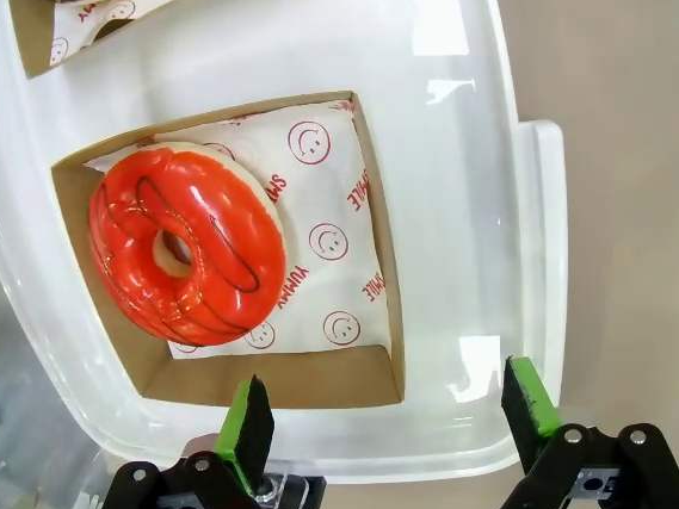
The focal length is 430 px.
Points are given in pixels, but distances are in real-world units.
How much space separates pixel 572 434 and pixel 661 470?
2.6cm

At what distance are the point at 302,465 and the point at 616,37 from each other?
27.1 centimetres

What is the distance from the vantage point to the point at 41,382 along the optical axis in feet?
0.846

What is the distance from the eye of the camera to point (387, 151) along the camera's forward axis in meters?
0.170

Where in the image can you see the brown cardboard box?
(264, 378)

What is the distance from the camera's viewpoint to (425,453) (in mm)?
225

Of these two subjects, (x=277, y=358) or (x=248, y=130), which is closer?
(x=248, y=130)

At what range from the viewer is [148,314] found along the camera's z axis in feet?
0.581

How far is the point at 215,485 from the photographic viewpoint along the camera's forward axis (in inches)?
3.45

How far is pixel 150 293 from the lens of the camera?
0.176 metres

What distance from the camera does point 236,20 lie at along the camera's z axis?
6.17 inches

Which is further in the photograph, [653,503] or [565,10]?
[565,10]

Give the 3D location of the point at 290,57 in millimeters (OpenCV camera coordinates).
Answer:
(-20, -79, 161)

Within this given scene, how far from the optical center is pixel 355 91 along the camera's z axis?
0.532 feet

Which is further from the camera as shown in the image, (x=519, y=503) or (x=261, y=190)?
(x=261, y=190)

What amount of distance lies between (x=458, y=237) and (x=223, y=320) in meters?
0.104

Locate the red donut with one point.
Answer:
(186,247)

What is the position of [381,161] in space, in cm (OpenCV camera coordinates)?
(1.7, -3.7, 17.1)

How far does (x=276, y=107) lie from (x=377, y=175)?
4.8 centimetres
